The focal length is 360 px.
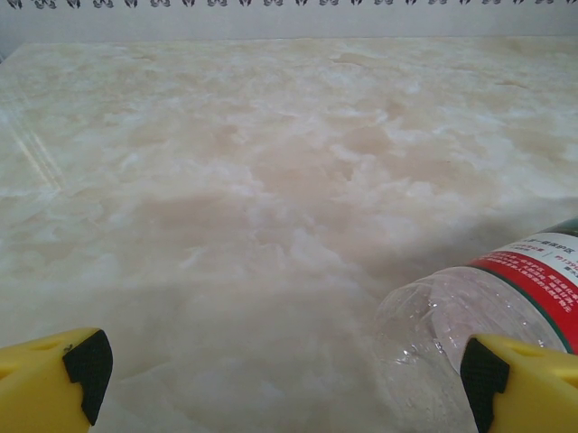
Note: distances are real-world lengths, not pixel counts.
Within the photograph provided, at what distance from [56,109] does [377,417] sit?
1.098 ft

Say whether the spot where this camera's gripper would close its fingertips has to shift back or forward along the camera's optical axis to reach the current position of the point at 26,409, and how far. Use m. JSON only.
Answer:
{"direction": "back", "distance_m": 0.029}

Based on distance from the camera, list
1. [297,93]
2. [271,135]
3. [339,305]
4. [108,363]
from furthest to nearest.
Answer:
1. [297,93]
2. [271,135]
3. [339,305]
4. [108,363]

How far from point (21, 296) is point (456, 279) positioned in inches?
8.16

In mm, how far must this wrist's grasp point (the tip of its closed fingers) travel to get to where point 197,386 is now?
80

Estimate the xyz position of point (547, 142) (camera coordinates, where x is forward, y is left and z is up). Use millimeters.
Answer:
(273, -206, 60)

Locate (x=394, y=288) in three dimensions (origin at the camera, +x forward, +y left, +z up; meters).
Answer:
(0.186, -0.058, -0.036)

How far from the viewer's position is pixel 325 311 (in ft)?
0.581

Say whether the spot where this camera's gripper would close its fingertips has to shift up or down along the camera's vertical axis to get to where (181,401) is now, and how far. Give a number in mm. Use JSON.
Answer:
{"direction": "down", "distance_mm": 43}

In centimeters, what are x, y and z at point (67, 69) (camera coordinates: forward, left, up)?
(35.6, 21.8, 15.3)

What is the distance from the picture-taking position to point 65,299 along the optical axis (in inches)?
7.14

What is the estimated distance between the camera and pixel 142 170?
24.9 cm

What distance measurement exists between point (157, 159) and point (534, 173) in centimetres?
26.9

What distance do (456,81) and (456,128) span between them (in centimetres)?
8.2

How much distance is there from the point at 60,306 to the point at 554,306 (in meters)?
0.210

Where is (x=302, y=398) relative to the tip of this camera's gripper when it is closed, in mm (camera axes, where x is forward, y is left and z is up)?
(56, -7, -42)

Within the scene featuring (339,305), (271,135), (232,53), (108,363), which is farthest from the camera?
(232,53)

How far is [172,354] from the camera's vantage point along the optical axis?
0.162 m

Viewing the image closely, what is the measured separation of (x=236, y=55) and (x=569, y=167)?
313 millimetres

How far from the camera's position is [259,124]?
0.287m

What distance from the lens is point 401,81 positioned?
0.336 meters

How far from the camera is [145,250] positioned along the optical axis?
0.202 m

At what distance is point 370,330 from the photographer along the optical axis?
6.70 inches

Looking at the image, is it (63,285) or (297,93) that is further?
(297,93)

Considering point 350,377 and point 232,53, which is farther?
point 232,53

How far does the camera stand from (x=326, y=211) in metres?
0.223

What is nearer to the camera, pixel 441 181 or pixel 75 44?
pixel 441 181
